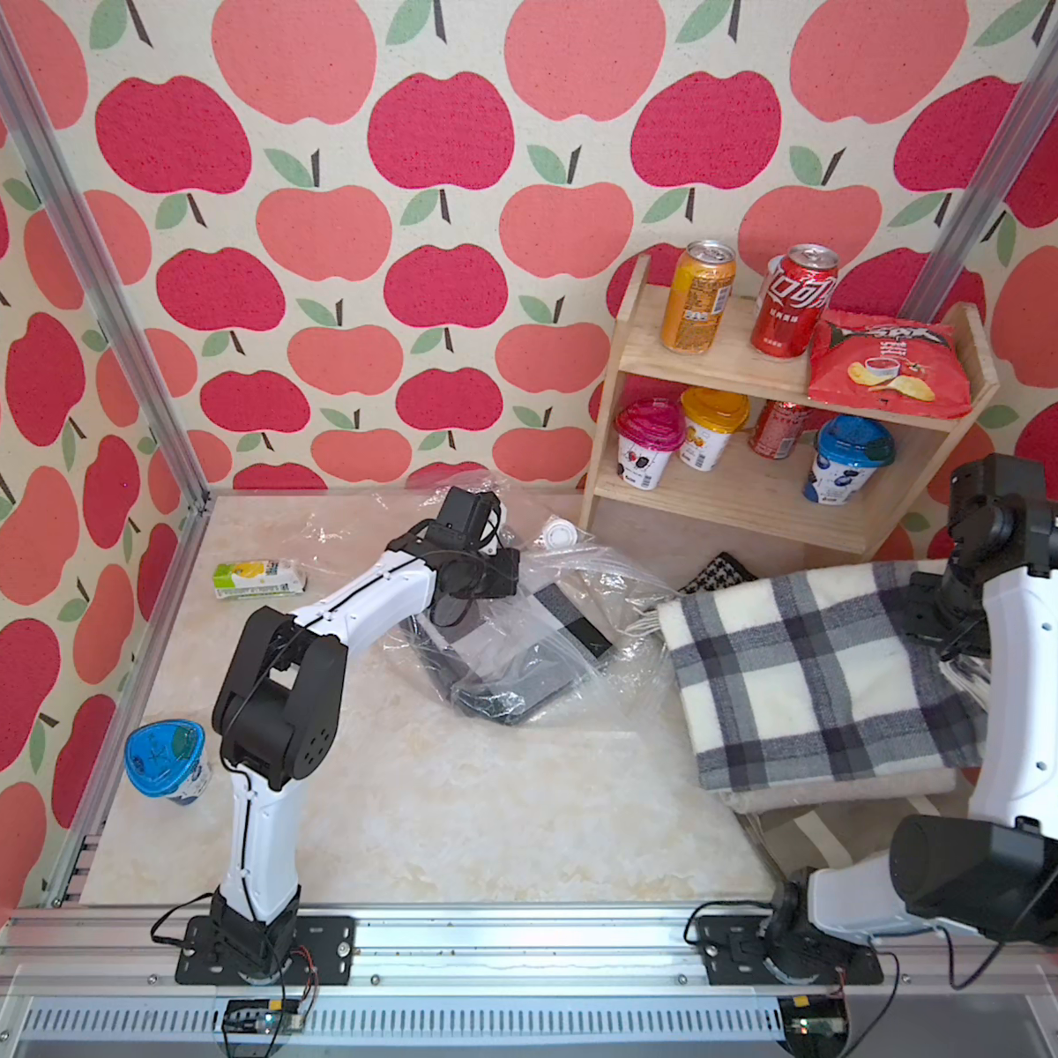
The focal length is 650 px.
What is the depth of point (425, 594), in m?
0.693
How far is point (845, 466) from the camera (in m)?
0.865
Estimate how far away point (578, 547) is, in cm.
100.0
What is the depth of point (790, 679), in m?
0.789
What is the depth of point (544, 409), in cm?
114.4
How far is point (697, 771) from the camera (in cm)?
83.2
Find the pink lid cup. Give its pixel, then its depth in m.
(647, 429), 0.868 m
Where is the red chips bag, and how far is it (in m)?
(930, 372), 0.701 m
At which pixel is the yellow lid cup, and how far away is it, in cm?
(711, 416), 89.5 cm
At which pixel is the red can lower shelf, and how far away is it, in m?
(776, 429), 0.930 m
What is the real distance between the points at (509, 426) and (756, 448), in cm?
41.7
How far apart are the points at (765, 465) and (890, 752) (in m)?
0.431
